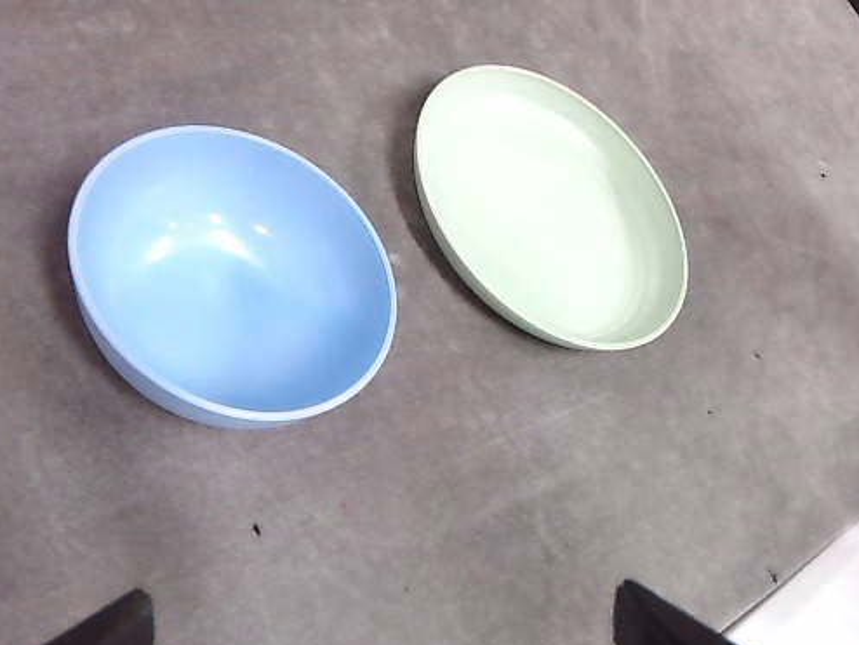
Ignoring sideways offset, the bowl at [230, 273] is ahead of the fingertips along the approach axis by 27.0 cm.
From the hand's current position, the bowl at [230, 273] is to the left.
